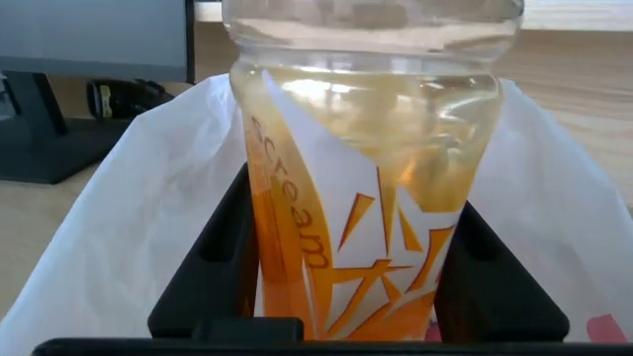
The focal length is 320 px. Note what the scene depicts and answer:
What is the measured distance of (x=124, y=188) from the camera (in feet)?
0.487

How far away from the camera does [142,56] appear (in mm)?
337

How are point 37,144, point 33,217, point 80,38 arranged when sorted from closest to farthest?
point 33,217 → point 80,38 → point 37,144

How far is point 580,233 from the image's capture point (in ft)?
0.482

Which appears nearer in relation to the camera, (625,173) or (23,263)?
(23,263)

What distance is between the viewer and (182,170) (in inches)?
7.28

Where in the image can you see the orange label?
(361, 246)

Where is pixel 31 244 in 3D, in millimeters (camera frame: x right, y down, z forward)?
(-229, 53, 259)

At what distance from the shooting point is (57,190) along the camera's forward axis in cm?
33.4

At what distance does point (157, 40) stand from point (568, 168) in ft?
1.189

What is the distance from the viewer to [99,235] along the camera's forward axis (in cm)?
13.2

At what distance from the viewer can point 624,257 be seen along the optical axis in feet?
0.441

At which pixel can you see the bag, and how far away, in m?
(130, 218), 0.148 m

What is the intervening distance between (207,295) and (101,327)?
8.8 cm

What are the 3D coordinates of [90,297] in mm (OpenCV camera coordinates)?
(-86, 45, 123)

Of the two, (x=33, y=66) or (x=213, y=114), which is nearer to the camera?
(x=213, y=114)

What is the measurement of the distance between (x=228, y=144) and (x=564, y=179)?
0.181 m

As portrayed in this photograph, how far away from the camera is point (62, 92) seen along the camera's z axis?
529mm

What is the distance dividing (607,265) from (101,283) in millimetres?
212
